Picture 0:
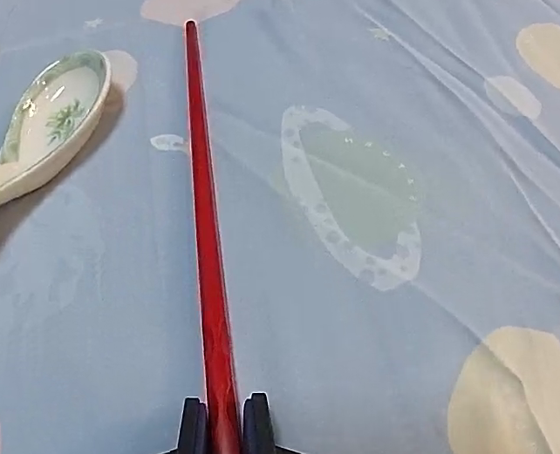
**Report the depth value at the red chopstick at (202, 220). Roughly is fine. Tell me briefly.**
Depth: 158 millimetres.

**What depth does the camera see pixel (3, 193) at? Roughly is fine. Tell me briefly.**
157 millimetres.

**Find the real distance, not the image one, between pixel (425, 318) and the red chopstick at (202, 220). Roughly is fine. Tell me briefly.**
About 69 millimetres apart.

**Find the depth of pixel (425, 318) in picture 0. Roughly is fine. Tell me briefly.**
137 millimetres, roughly.

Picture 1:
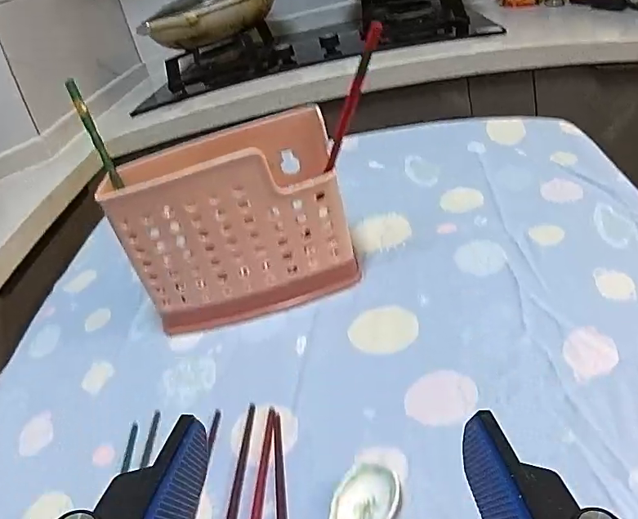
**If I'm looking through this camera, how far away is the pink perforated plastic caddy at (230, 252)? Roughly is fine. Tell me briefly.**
Somewhere near 403 millimetres.

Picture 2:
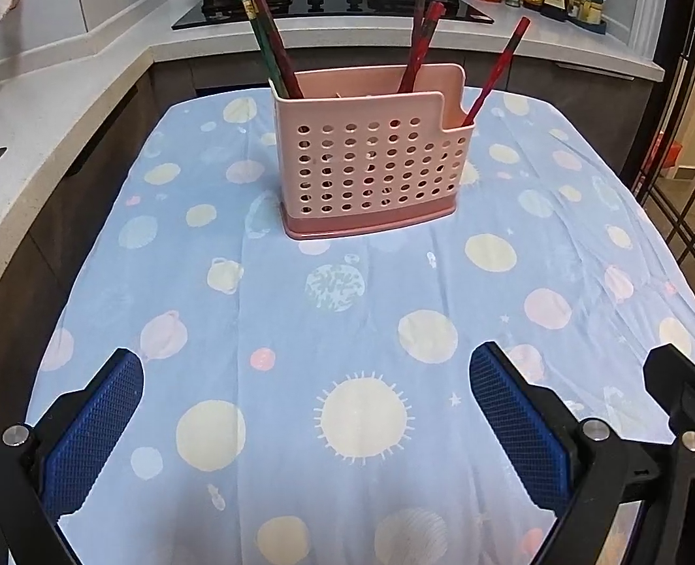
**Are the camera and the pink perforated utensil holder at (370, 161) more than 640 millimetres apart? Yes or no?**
no

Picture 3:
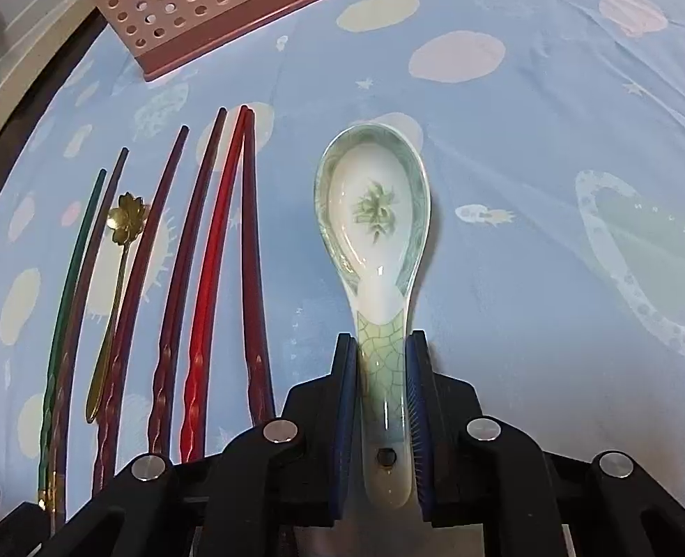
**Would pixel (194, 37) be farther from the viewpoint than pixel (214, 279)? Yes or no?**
yes

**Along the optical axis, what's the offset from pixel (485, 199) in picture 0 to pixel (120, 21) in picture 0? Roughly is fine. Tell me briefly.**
Pixel (120, 21) in picture 0 sits 69 millimetres further back.

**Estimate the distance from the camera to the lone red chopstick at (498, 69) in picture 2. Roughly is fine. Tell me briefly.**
It's roughly 321 millimetres from the lens.

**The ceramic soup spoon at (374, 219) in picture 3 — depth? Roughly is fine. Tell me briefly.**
Maybe 154 millimetres.

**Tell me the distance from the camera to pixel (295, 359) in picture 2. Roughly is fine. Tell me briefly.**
Maybe 307 millimetres.

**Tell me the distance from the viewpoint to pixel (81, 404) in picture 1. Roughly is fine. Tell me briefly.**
397 millimetres or so.

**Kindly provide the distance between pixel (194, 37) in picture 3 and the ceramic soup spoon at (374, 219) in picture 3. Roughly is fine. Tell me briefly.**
I get 240 millimetres.

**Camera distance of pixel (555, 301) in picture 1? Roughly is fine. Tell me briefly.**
Estimated at 362 millimetres.

